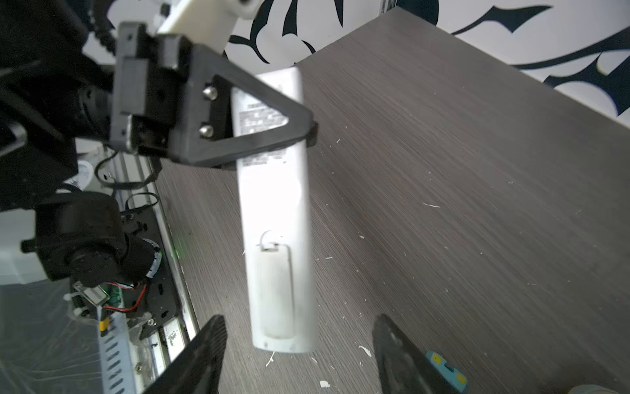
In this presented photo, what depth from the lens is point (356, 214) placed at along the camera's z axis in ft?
1.13

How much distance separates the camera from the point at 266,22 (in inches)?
19.81

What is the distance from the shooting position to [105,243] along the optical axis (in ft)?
0.82

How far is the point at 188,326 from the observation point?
30.6 cm

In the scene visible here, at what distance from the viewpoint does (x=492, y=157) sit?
1.167 ft

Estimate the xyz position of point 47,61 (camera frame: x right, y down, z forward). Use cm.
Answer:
(-14.8, -7.6, 12.9)

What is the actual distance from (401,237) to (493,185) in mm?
165

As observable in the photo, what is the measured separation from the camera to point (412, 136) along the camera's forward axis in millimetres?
394

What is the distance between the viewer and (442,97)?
424 mm

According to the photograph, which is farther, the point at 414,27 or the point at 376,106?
the point at 414,27

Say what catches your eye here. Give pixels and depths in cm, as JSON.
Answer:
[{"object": "battery cover", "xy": [274, 293], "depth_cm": 14.8}]

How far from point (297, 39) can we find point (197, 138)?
0.56m

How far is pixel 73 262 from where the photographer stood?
23.1 centimetres

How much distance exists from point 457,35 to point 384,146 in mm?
371

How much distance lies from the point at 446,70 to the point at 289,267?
1.718 feet

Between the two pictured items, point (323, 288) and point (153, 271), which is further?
point (153, 271)

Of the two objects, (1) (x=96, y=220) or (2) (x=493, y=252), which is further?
(2) (x=493, y=252)

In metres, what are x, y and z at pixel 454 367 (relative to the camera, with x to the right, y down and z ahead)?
(0.175, 0.179, 0.250)
